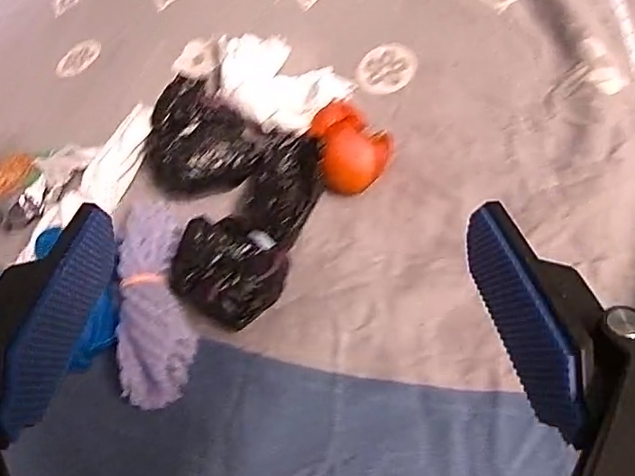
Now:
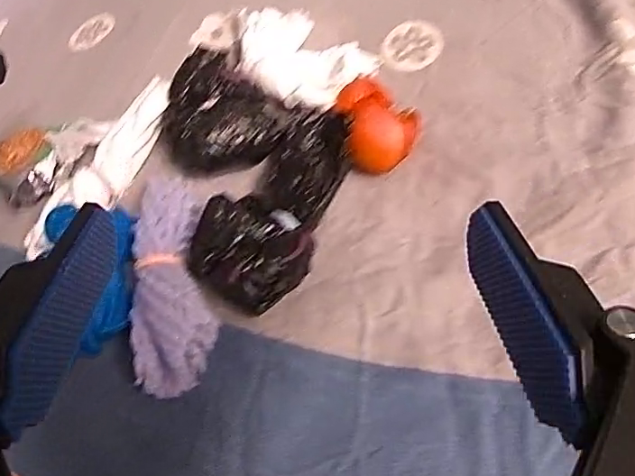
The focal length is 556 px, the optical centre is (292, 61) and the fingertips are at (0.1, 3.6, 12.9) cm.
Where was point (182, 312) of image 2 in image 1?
[164, 329]
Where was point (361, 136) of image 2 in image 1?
[333, 159]
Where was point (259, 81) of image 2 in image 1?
[237, 106]
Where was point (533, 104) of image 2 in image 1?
[503, 123]
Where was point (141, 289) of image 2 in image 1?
[126, 307]
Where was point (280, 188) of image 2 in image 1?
[258, 210]
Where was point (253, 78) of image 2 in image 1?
[232, 104]
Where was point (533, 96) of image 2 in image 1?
[503, 116]
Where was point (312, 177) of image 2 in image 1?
[286, 199]
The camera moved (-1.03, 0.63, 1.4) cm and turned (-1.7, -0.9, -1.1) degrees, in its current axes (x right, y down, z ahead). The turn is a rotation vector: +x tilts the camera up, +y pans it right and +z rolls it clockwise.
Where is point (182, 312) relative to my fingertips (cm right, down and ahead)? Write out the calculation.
In image 1: (164, 329)
Lens distortion: too large to triangulate
Depth ≈ 22.2 cm
Right of the camera ≈ -4.8 cm
Down from the camera ≈ 11.0 cm
Offset = (right, down, depth) − fingertips = (-4.8, 11.0, 22.2) − (0.1, 3.6, 12.9) = (-4.9, 7.4, 9.3) cm
Is that point where the fingertips would close? no
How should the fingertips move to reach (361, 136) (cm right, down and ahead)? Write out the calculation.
In image 1: (333, 159)
Lens distortion: small
Without the rotation = (333, 159) rotated by (1.7, 0.9, 1.1) degrees = (340, 143)
Shift in x = 340 − 361 = -21 px
Pixels from centre = 340 − 292 = 48 px
Depth = (focal length × move right − pixels from centre × move ahead) / shift = (556 × (-1.03) − 48 × 1.4) / (-21) = (-572.68 − 67.2) / (-21) = -639.88 / (-21) = 30.5 cm
Right of the camera = (x − centre x) × depth / focal length = (361 − 292) × 30.5 / 556 = 3.8 cm
Down from the camera = (y − centre y) × depth / focal length = (136 − 61) × 30.5 / 556 = 4.1 cm
Offset = (right, down, depth) − fingertips = (3.8, 4.1, 30.5) − (0.1, 3.6, 12.9) = (3.7, 0.5, 17.6) cm
Is that point where the fingertips would close? no
